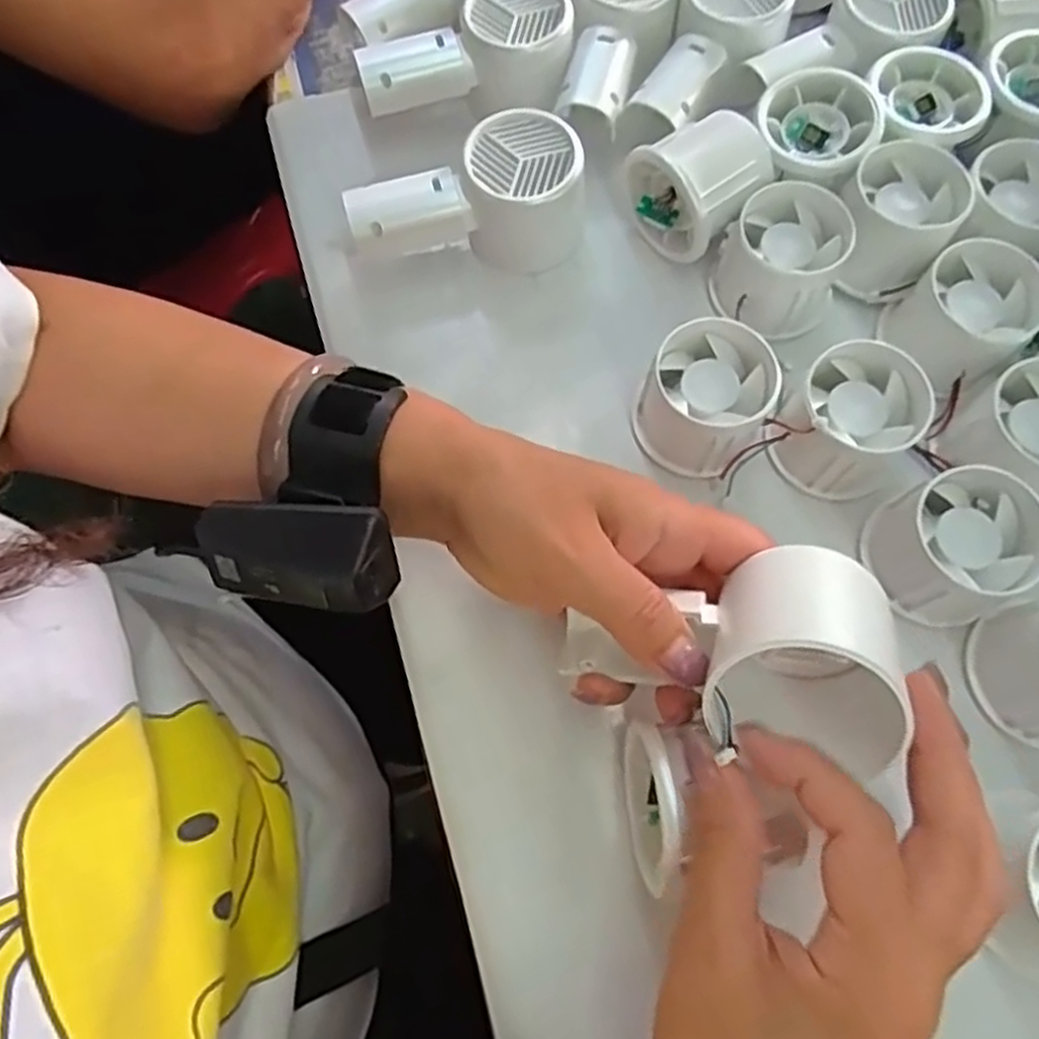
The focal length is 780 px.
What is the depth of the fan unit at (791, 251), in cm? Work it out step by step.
Endpoints: (815, 184), (751, 329)
Actual span ≈ 7.4 cm
Apparent span = √((815 - 751)² + (329 - 184)²) = 158 px
Distance from the camera = focal length × actual span / apparent span = 780 × 7.4 / 158 = 36.5 cm
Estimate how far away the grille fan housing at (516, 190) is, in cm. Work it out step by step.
Endpoints: (522, 108), (522, 273)
Actual span ≈ 8.2 cm
Apparent span = 273 - 108 = 165 px
Distance from the camera = focal length × actual span / apparent span = 780 × 8.2 / 165 = 38.8 cm
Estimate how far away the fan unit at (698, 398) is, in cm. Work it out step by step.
Endpoints: (744, 324), (669, 472)
Actual span ≈ 7.2 cm
Apparent span = √((744 - 669)² + (472 - 324)²) = 166 px
Distance from the camera = focal length × actual span / apparent span = 780 × 7.2 / 166 = 33.8 cm
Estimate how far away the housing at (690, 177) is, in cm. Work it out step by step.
Endpoints: (751, 122), (640, 233)
Actual span ≈ 7.6 cm
Apparent span = √((751 - 640)² + (233 - 122)²) = 157 px
Distance from the camera = focal length × actual span / apparent span = 780 × 7.6 / 157 = 37.8 cm
